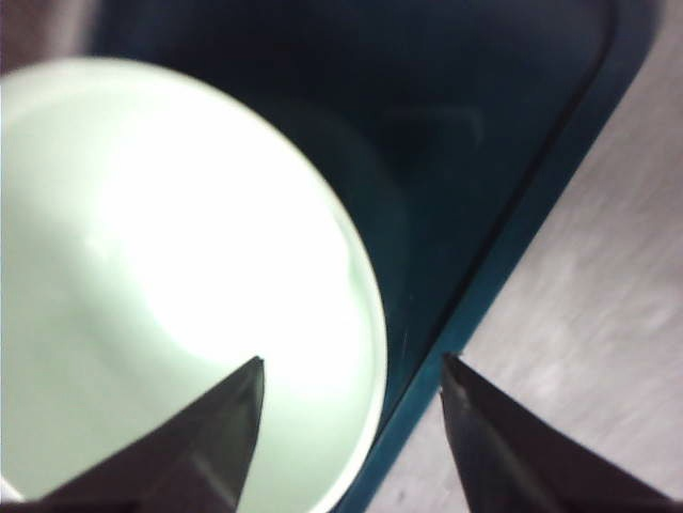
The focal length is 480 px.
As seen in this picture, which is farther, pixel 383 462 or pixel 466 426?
pixel 383 462

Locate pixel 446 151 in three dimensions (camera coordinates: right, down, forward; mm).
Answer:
(31, -34, 158)

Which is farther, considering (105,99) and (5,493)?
(5,493)

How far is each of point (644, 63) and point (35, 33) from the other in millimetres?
201

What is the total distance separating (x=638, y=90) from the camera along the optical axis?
5.89 inches

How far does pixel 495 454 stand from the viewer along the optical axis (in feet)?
0.286

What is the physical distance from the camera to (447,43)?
0.150 metres

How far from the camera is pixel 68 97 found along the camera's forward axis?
0.400 feet

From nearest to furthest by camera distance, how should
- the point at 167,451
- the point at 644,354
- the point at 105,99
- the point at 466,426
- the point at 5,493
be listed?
the point at 167,451 < the point at 466,426 < the point at 105,99 < the point at 5,493 < the point at 644,354

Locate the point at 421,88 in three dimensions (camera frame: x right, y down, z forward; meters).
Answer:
(0.023, -0.054, 0.155)

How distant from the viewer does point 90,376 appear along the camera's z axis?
0.562 feet

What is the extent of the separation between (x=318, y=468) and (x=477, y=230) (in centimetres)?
9.1

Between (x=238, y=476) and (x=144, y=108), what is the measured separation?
3.73 inches

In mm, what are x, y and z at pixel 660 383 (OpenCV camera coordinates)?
(109, 45, 171)

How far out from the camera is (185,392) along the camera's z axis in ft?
0.601

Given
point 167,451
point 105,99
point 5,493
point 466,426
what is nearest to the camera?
point 167,451

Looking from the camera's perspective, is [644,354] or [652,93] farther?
[644,354]

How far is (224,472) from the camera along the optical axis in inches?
3.71

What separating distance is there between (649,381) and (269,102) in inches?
6.46

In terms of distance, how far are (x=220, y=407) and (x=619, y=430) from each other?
0.499 ft

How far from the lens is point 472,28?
148mm

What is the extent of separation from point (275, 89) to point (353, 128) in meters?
0.029

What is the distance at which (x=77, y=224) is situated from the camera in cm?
15.3
